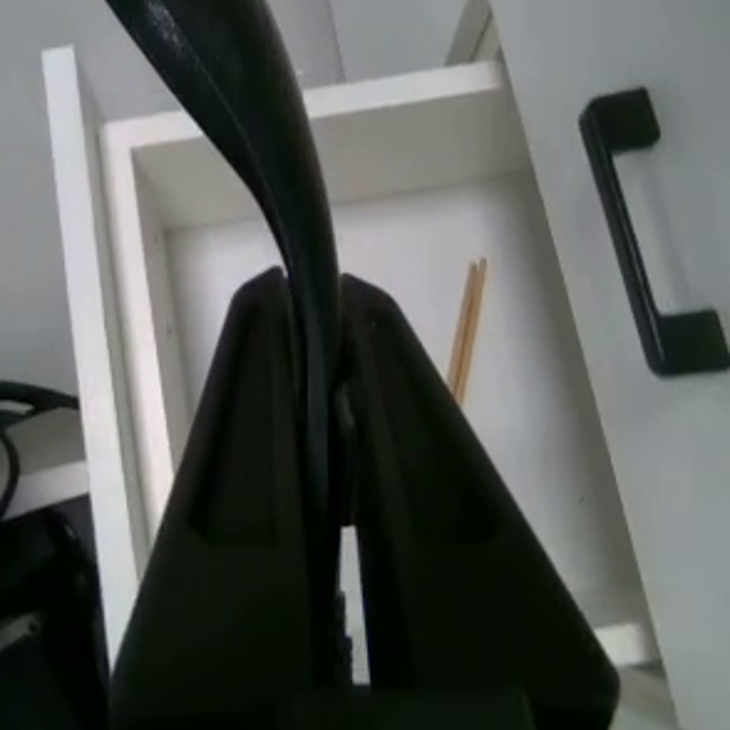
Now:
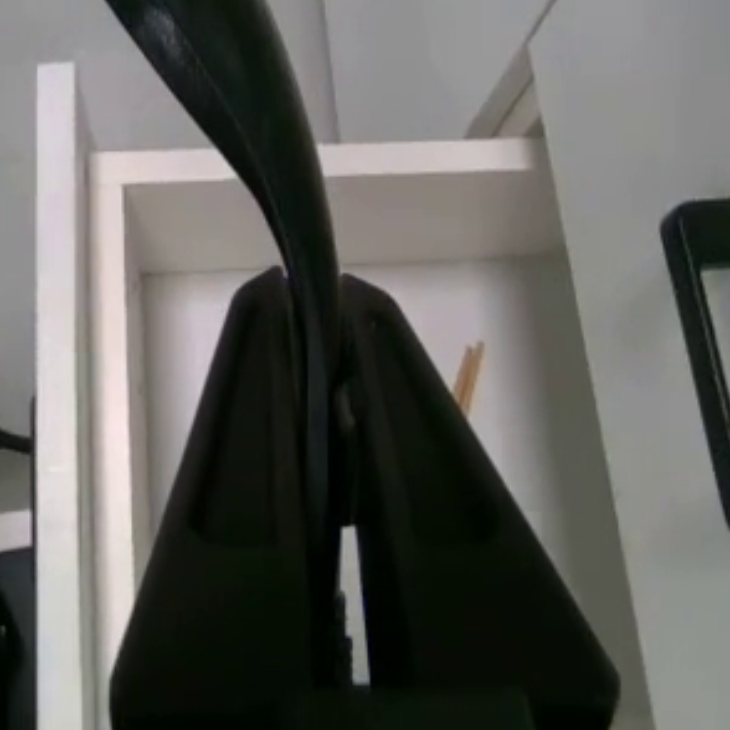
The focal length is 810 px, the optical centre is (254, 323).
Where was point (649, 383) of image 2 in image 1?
[601, 266]
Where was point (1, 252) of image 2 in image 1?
[41, 232]
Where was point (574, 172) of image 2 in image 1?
[528, 86]
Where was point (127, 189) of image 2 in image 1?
[137, 153]
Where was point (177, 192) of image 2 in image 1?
[185, 149]
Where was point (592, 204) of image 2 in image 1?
[544, 113]
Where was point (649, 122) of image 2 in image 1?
[577, 32]
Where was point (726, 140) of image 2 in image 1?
[631, 39]
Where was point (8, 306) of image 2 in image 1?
[54, 282]
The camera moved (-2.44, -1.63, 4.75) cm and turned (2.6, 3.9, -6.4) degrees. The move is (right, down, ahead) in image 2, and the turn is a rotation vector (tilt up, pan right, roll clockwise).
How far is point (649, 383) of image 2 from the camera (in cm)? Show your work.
In image 1: (601, 266)
Lens distortion: small
Without the rotation = (601, 266) rotated by (-2.6, -3.9, 6.4) degrees = (539, 339)
Parallax in x = 539 - 649 = -110 px
Pixels from centre = 539 - 254 = 285 px
Depth = (focal length * move right - pixels from centre * move ahead) / parallax = (810 * (-2.44) - 285 * 4.75) / (-110) = (-1976.4 - 1353.75) / (-110) = -3330.15 / (-110) = 30.3 cm
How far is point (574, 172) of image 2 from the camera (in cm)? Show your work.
In image 1: (528, 86)
Lens distortion: small
Without the rotation = (528, 86) rotated by (-2.6, -3.9, 6.4) degrees = (487, 158)
Parallax in x = 487 - 574 = -87 px
Pixels from centre = 487 - 254 = 233 px
Depth = (focal length * move right - pixels from centre * move ahead) / parallax = (810 * (-2.44) - 233 * 4.75) / (-87) = (-1976.4 - 1106.75) / (-87) = -3083.15 / (-87) = 35.4 cm
